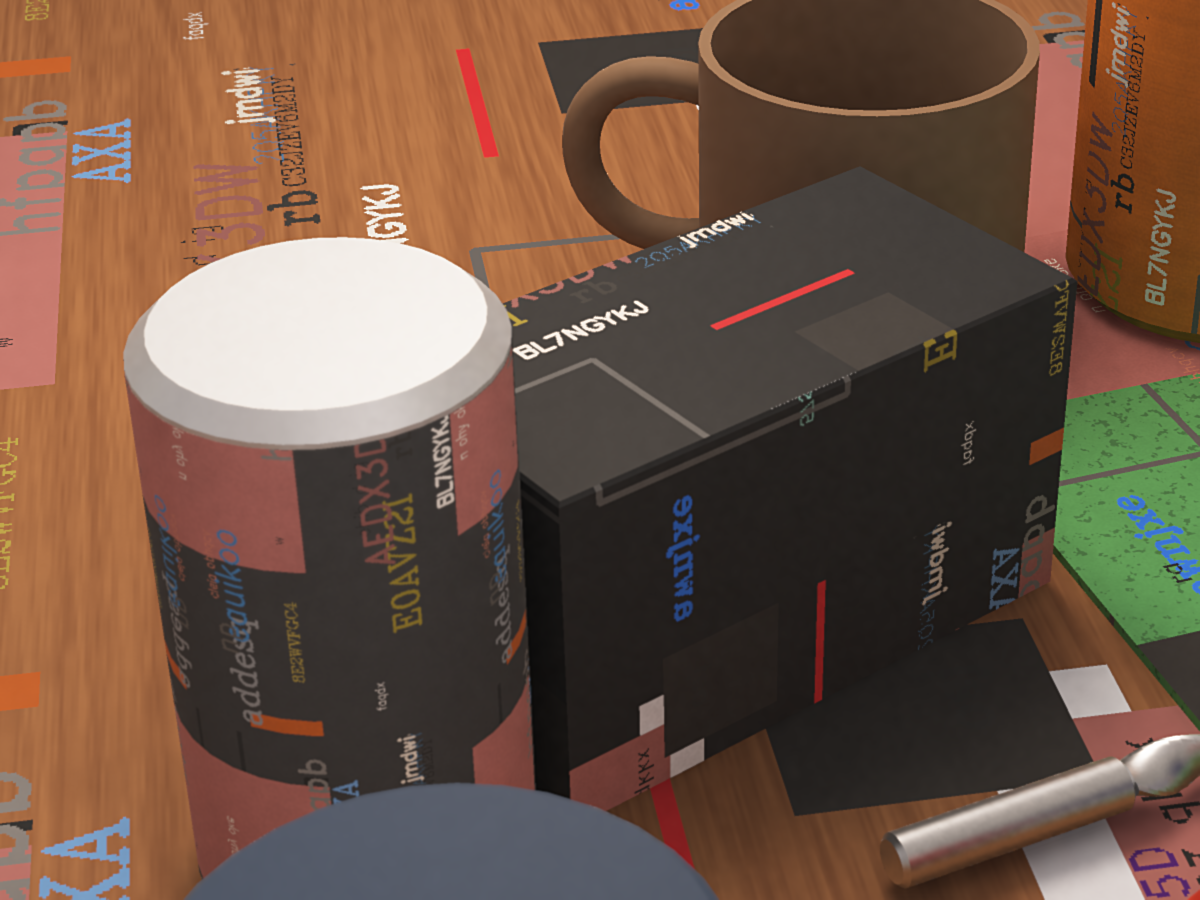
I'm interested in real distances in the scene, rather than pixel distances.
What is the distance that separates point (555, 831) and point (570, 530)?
14.6 centimetres

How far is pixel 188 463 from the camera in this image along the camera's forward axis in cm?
41.0

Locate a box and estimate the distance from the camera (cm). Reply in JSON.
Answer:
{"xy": [774, 469], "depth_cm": 48.7}

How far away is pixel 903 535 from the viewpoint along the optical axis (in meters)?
0.521

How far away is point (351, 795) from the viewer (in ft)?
1.446

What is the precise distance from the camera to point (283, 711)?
432 millimetres

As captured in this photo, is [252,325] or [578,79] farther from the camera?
[578,79]

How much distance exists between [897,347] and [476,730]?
11.9 cm

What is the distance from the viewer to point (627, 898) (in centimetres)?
30.6

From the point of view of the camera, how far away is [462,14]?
837 millimetres

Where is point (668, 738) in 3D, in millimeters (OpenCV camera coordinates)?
(14, 58, 503)

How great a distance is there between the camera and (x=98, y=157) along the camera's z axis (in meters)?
0.754

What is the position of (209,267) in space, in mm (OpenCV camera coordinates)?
(-69, -32, 442)

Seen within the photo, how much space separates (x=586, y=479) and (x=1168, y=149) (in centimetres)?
22.2

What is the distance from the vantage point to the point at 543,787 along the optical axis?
50.1 centimetres

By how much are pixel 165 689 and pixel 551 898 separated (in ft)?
0.813

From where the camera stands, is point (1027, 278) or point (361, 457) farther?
point (1027, 278)

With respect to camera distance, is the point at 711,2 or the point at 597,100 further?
the point at 711,2
